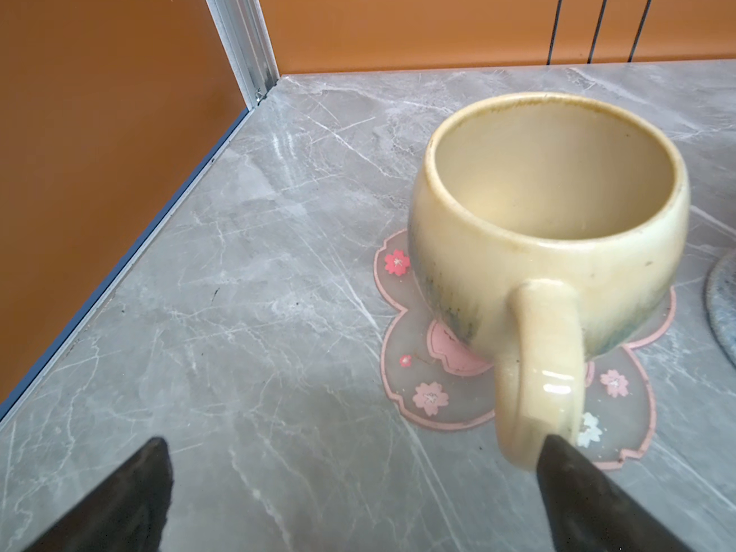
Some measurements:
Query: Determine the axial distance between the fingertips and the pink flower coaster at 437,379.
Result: around 75 mm
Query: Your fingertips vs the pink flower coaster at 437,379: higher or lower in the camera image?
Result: lower
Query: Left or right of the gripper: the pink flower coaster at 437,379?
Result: right
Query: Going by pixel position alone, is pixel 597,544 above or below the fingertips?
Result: below
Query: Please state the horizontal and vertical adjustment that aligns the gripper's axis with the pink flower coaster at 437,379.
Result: 42 mm right, 50 mm down
